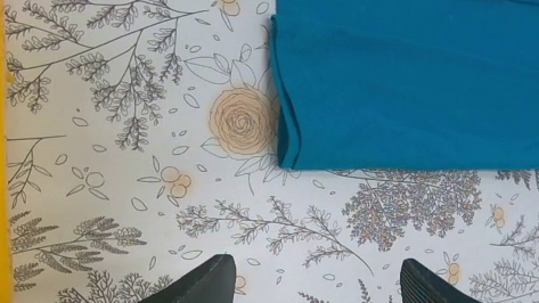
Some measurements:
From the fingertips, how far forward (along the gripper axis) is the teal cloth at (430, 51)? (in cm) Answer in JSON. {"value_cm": 20.2}
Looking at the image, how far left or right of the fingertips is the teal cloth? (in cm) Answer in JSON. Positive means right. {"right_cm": 7.8}
